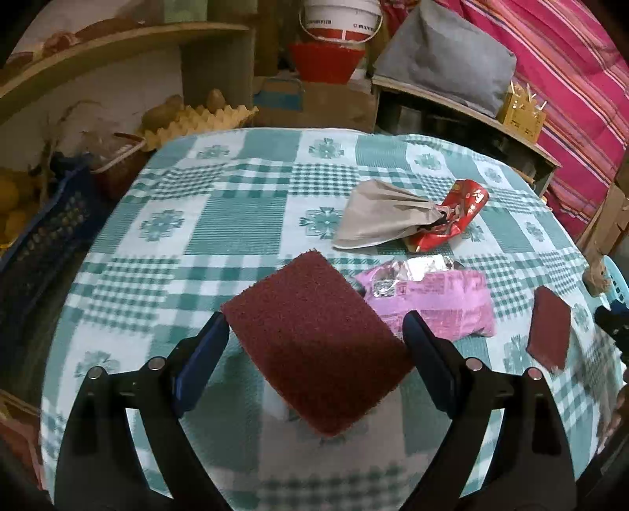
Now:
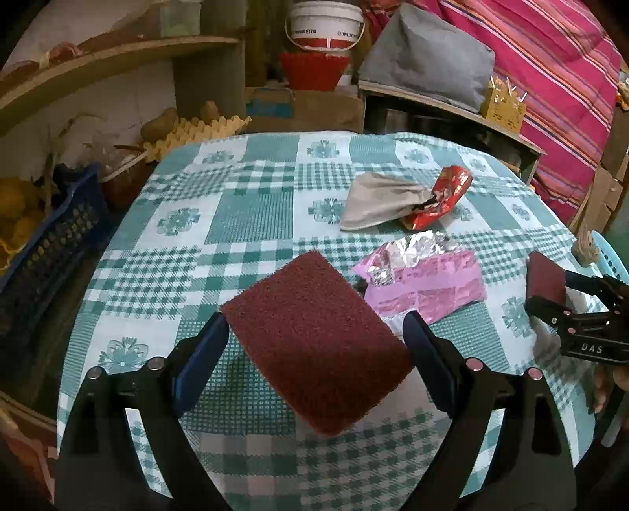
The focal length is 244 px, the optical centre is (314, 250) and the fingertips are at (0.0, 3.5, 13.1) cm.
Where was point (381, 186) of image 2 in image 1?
[384, 199]
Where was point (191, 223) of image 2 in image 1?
[173, 228]
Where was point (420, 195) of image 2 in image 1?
[427, 215]
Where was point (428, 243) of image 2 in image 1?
[433, 265]
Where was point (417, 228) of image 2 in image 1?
[421, 250]
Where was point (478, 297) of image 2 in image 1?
[484, 328]
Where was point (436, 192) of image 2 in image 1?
[446, 208]
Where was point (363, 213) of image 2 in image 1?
[359, 232]
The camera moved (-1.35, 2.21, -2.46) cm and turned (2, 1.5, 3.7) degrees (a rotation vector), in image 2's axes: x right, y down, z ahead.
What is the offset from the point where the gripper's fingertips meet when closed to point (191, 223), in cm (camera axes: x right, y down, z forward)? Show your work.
Match in image 1: (173, 228)
Lens distortion: too large to triangulate
Depth ≈ 21.8 cm
Right of the camera ≈ -12.1 cm
Down from the camera ≈ -2.7 cm
Offset = (right, down, depth) - fingertips = (-12.1, -2.7, 21.8) - (0.0, 3.5, 13.1) = (-12.1, -6.2, 8.7) cm
Is that point where the fingertips would close? no
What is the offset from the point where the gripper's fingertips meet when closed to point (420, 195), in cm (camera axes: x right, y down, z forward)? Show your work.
Match in image 1: (427, 215)
Lens distortion: small
With the camera's turn undone = (427, 215) rotated by (-2, -1.5, -3.7) degrees = (417, 217)
Shift in y = 217 - 195 = 22 px
Pixels from centre = 217 - 250 = -33 px
Depth = (focal length × move down - pixels from centre × move ahead) / shift = (244 × 2.21 - (-33) × (-2.46)) / 22 = (539.24 - 81.18) / 22 = 458.06 / 22 = 20.8 cm
Right of the camera ≈ 9.9 cm
Down from the camera ≈ -5.1 cm
Offset = (right, down, depth) - fingertips = (9.9, -5.1, 20.8) - (0.0, 3.5, 13.1) = (9.9, -8.6, 7.7) cm
Is that point where the fingertips would close? no
